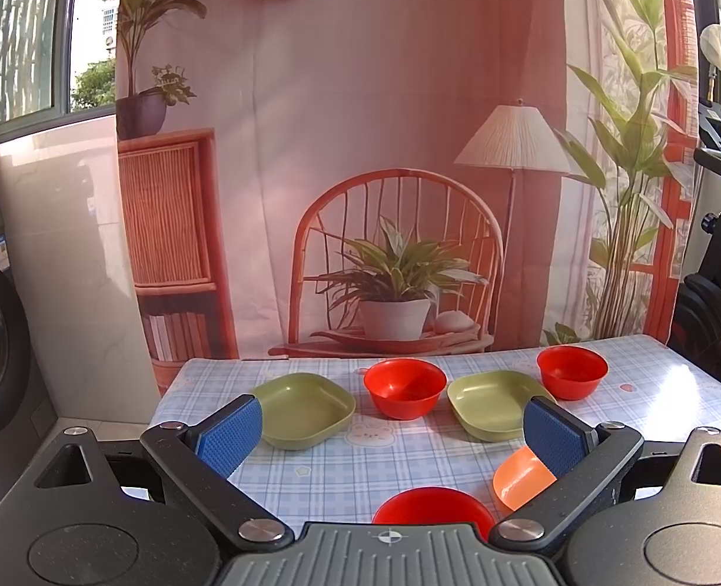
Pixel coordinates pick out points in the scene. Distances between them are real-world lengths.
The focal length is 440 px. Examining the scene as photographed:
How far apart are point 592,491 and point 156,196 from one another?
852mm

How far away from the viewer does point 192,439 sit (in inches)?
3.88

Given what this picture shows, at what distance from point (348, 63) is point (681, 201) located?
0.82 metres

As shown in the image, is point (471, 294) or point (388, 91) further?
point (471, 294)

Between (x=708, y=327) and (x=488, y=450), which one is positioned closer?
(x=488, y=450)

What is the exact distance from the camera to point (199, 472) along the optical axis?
77 millimetres

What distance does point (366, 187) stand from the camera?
0.79 meters

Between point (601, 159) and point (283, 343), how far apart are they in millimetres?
770

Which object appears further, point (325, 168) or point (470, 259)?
point (470, 259)

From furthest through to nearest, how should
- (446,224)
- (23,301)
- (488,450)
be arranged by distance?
1. (23,301)
2. (446,224)
3. (488,450)

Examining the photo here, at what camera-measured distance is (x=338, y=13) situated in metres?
0.67

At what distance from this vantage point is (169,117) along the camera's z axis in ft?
2.34

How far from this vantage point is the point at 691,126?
0.76 metres

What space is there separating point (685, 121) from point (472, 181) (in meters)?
0.57

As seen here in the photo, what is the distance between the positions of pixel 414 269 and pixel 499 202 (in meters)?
0.21

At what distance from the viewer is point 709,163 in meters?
0.67

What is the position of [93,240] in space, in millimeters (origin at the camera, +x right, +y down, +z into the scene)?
(-817, -159, 1163)

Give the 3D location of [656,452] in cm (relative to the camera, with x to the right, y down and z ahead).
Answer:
(6.7, 3.6, 7.9)

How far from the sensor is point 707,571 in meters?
0.04

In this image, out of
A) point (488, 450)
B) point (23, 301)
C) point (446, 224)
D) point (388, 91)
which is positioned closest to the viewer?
point (488, 450)

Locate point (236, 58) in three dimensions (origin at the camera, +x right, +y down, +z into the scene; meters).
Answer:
(-0.229, -0.418, 0.689)

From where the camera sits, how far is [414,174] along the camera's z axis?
786mm

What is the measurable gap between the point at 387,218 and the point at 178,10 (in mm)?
575
